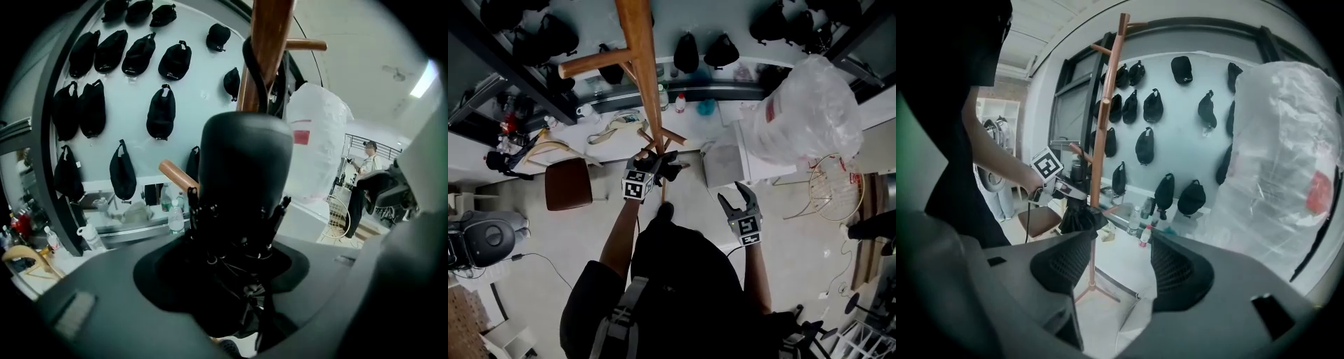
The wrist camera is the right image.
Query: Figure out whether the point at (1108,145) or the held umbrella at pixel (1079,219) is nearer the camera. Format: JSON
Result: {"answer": "held umbrella at pixel (1079,219)"}
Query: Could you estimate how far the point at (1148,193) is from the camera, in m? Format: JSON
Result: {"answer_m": 0.835}
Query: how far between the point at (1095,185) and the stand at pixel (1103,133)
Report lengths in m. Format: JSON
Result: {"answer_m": 0.170}
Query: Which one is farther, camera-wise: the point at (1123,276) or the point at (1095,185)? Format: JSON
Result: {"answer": "point at (1123,276)"}
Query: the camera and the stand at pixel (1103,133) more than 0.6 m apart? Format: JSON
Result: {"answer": false}
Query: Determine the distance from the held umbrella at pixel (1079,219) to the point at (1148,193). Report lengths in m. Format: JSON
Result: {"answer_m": 0.619}
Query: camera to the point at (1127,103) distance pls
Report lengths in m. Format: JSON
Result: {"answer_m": 0.742}
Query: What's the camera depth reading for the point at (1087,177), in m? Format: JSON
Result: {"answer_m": 1.094}
